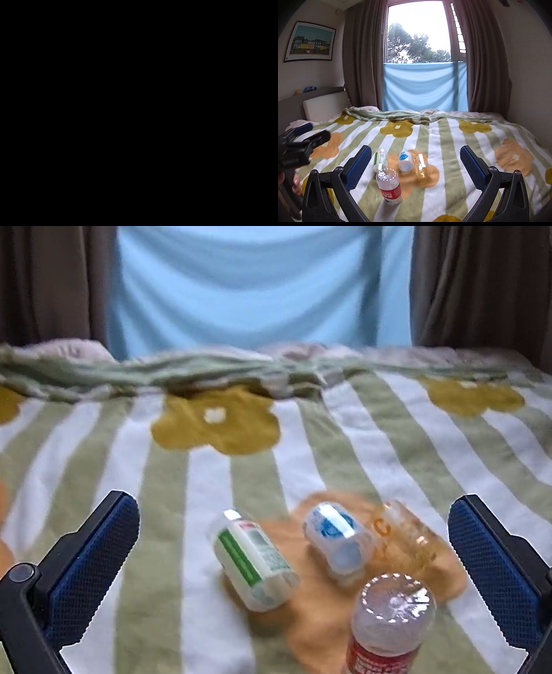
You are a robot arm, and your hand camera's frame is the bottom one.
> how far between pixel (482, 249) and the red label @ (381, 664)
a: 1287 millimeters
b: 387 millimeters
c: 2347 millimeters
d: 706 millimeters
a
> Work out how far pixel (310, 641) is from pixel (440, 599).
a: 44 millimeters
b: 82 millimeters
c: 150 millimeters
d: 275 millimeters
c
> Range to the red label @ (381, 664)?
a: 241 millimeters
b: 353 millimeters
a
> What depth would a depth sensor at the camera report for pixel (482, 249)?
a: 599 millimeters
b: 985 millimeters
b
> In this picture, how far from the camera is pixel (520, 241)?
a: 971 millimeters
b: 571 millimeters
a
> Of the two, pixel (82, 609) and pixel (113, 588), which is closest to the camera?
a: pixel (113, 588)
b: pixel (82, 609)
b
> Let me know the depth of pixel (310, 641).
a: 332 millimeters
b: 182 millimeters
a
